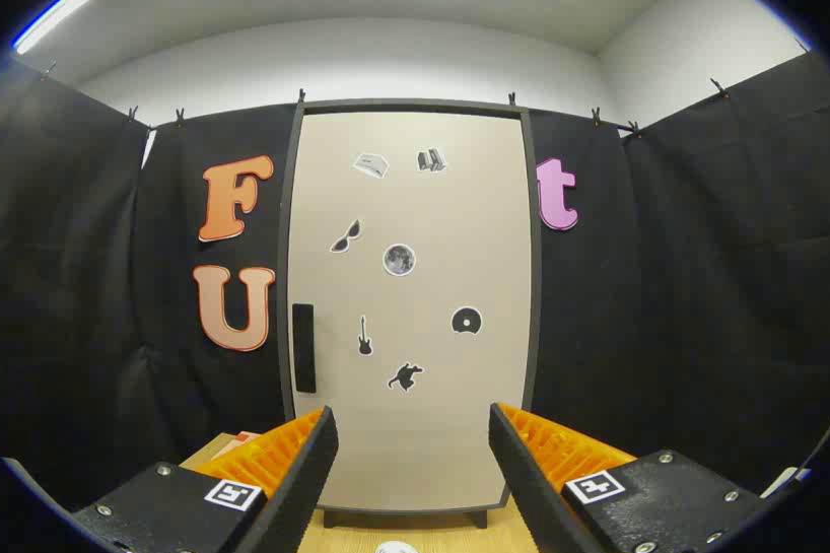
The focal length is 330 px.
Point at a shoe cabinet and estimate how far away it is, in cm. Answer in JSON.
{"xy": [413, 300], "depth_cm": 46.5}
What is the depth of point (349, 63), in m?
1.347
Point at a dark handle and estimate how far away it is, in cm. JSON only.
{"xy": [303, 348], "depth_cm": 43.9}
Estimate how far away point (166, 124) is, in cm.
104.7
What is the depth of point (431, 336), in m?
0.464
